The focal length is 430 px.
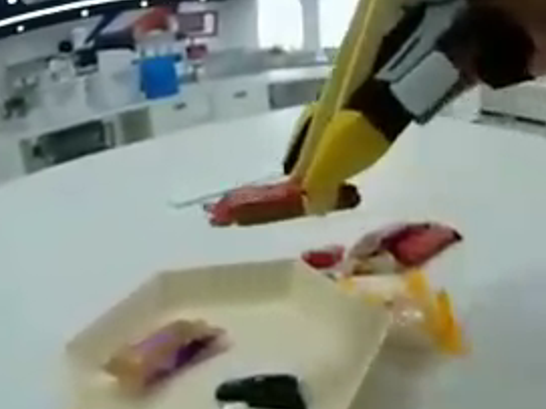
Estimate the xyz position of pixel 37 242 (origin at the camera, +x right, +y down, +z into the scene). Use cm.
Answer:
(-33.9, 4.6, 54.0)

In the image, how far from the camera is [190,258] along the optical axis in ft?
1.45

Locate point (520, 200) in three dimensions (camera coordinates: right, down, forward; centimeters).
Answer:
(32.3, -1.0, 49.3)

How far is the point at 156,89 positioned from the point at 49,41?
4.80m

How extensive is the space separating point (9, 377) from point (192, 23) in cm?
564.8

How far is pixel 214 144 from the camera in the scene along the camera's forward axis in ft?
3.19

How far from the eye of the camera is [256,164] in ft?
2.50

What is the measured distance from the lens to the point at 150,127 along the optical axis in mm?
2477

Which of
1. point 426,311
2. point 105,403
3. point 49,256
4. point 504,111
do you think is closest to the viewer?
point 105,403

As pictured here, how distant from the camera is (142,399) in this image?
0.24 m

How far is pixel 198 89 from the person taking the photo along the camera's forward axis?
2.65 metres

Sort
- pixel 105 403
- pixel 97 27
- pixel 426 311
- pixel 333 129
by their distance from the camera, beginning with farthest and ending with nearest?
pixel 97 27 > pixel 426 311 > pixel 105 403 > pixel 333 129

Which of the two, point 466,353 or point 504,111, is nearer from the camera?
point 466,353

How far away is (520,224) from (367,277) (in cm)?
21.6

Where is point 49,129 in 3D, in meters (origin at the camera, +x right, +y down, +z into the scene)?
(-1.286, -0.435, 2.170)

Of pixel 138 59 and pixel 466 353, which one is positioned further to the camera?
pixel 138 59

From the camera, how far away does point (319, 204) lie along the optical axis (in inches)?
8.84

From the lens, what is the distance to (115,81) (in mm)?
2412

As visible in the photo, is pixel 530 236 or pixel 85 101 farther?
pixel 85 101

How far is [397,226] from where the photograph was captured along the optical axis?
0.42 metres

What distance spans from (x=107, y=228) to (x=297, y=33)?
19.513 feet

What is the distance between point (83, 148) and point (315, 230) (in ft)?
10.69

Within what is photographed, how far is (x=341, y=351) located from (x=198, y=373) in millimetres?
98
